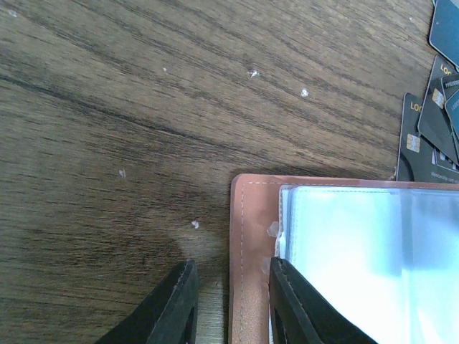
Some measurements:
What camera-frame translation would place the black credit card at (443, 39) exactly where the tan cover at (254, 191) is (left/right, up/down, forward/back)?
Left 11.8 cm, then down 8.7 cm, then back 5.9 cm.
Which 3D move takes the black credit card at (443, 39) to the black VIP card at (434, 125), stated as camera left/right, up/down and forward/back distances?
Left 1.1 cm, then down 5.3 cm, then back 0.8 cm.
